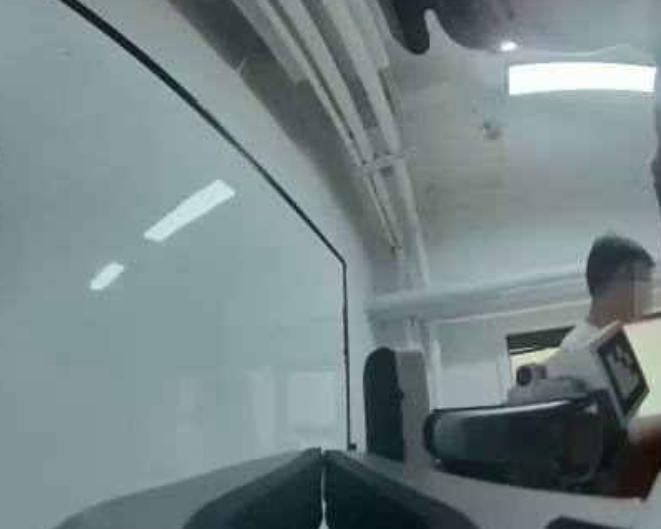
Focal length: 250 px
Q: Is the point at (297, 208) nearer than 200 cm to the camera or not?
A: Yep.
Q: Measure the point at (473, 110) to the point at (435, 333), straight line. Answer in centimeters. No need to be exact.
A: My estimate is 199 cm.
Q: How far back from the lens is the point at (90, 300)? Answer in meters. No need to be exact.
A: Depth: 0.19 m.
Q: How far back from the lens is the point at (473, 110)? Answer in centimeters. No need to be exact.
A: It's roughly 195 cm from the lens.
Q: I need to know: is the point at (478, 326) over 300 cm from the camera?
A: Nope.
